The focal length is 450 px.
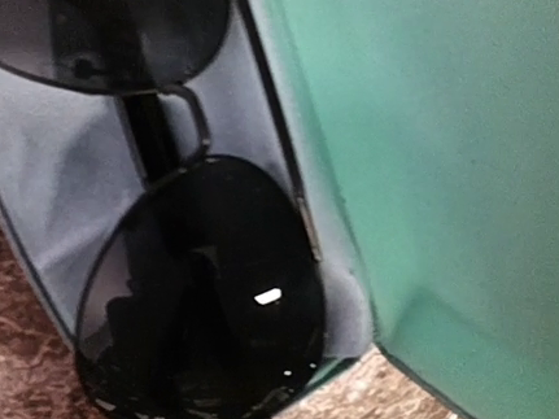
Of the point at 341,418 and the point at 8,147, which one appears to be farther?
the point at 341,418

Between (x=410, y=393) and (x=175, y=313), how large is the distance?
112mm

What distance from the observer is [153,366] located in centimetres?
8.3

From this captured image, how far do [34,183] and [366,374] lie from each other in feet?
0.39

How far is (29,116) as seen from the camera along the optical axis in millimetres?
76

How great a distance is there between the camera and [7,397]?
0.301 ft

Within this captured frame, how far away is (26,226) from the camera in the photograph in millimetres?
76

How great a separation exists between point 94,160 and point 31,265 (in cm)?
2.5

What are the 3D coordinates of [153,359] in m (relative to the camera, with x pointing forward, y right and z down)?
(0.083, -0.025, 0.030)

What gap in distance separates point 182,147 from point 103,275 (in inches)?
1.26

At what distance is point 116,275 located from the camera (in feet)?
0.26

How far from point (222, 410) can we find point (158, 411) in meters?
0.01

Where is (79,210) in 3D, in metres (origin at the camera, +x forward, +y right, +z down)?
(0.084, -0.040, 0.000)

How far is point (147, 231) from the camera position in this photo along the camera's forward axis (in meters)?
0.08

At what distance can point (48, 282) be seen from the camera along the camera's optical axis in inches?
3.10

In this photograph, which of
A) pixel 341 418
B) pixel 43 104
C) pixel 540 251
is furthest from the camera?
pixel 341 418

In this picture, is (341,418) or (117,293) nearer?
(117,293)

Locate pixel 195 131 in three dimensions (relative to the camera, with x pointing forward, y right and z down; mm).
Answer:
(93, -18, -17)

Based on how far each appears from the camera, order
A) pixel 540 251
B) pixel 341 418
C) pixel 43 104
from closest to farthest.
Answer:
pixel 540 251 → pixel 43 104 → pixel 341 418

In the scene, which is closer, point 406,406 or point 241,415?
point 241,415

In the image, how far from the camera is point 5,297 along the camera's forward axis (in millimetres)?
89

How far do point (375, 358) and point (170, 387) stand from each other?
0.08 m

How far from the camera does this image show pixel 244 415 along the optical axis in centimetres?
9.1
